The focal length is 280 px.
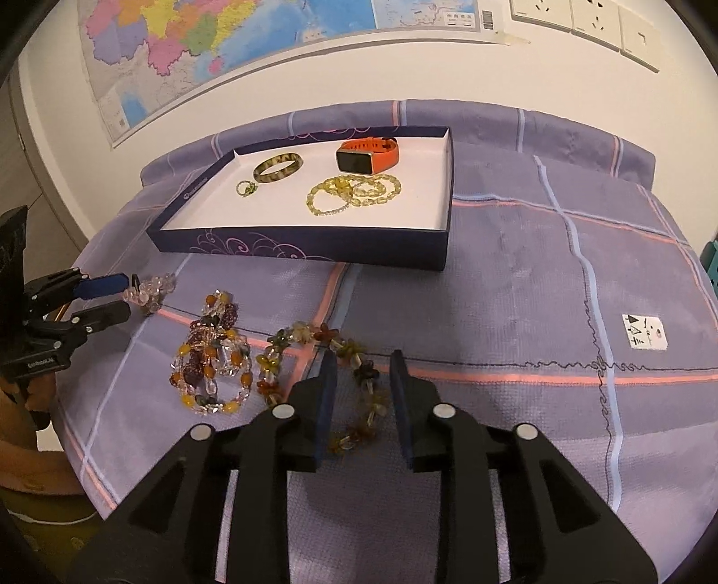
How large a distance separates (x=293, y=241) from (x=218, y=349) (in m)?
0.09

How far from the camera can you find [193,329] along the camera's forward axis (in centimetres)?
15.7

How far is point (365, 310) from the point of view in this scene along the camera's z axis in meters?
0.16

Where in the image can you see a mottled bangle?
(265, 175)

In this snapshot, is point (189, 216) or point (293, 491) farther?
point (189, 216)

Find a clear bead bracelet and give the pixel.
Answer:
(150, 288)

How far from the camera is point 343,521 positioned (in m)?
0.09

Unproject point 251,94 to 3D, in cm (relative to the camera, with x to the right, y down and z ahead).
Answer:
(-18.4, -32.7, 34.8)

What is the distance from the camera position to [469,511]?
0.04 metres

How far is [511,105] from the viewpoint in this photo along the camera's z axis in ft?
0.89

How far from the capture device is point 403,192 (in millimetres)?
228

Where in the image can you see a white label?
[644, 333]

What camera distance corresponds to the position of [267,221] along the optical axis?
23.6 centimetres

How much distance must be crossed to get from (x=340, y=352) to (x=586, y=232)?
209 millimetres

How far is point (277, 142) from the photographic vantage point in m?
0.32

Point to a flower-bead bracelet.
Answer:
[314, 337]

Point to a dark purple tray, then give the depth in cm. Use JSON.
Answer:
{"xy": [305, 245], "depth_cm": 18.1}

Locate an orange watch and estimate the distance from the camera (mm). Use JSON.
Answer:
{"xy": [359, 161], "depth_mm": 248}

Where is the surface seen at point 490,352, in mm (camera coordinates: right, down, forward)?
(65, 32, 127)

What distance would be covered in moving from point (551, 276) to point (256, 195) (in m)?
0.29

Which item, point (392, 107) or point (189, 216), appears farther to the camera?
point (392, 107)

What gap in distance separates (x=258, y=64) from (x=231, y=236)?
0.34 meters

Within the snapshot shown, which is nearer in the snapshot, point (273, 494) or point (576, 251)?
point (273, 494)
